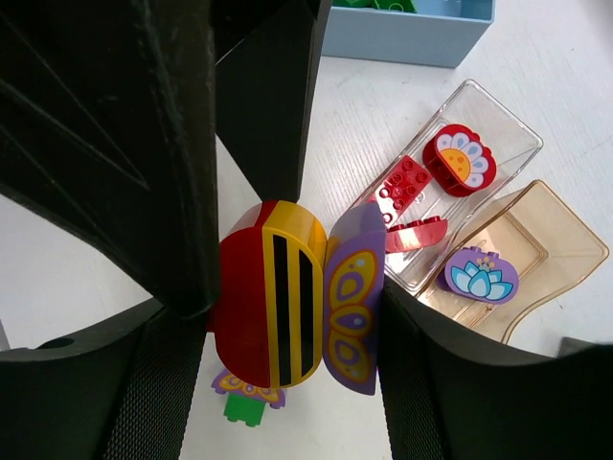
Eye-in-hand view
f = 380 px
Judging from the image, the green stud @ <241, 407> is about 3.2 centimeters long.
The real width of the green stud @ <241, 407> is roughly 1.9 centimeters.
